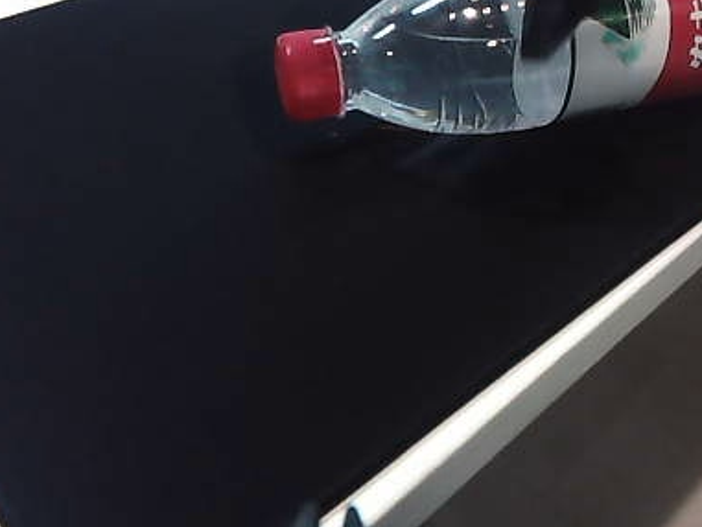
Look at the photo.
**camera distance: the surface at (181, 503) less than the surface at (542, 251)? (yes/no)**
Yes

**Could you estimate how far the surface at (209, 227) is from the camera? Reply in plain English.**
Roughly 28.9 cm.

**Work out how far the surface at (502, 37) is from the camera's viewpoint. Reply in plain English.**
I'd estimate 28.2 cm.

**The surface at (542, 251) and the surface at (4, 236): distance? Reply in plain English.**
They're about 17.9 cm apart.

